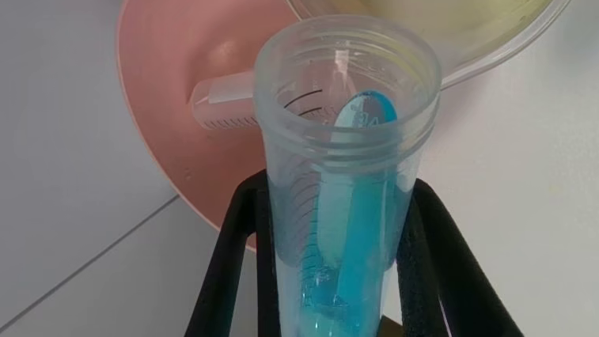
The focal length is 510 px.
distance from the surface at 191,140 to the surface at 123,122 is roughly 92 millimetres
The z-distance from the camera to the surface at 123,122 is 361 millimetres.
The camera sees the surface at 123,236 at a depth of 404 millimetres.
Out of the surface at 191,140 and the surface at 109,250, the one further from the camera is the surface at 109,250.
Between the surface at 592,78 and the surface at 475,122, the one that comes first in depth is the surface at 592,78.
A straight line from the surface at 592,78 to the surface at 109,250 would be 341 millimetres long.
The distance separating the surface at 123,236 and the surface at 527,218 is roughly 296 millimetres.
